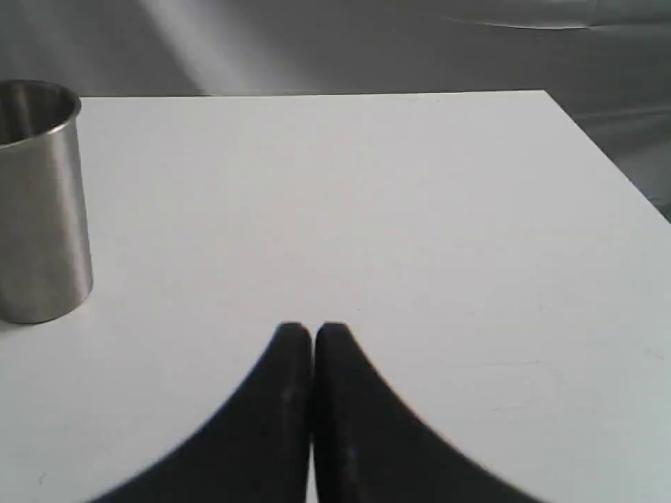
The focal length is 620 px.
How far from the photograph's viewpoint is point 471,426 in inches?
12.54

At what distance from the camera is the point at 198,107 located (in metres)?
0.63

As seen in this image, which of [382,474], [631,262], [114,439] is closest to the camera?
[382,474]

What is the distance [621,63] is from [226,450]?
44.51 inches

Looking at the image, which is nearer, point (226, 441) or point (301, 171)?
point (226, 441)

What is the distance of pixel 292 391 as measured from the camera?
9.1 cm

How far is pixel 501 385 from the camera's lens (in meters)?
0.34

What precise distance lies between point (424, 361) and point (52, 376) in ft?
0.66

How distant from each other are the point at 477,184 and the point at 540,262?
0.355ft

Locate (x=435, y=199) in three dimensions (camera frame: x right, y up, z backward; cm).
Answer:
(7.9, 4.1, -50.0)

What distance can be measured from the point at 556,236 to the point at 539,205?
0.144 feet

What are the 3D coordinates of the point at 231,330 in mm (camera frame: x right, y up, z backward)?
(-61, -46, -365)

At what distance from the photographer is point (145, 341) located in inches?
13.85

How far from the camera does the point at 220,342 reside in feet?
1.17

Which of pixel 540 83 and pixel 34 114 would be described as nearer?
pixel 34 114

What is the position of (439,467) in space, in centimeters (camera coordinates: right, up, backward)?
(1.2, -2.4, -7.1)

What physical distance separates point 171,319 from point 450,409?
0.17m

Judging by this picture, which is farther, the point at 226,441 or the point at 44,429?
the point at 44,429

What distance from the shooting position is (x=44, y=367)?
1.090 feet

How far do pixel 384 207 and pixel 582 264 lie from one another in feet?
0.48

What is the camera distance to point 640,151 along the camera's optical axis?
1.14 m

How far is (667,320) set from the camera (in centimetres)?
39.6

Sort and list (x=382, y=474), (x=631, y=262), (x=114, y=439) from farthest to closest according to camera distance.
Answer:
(x=631, y=262)
(x=114, y=439)
(x=382, y=474)
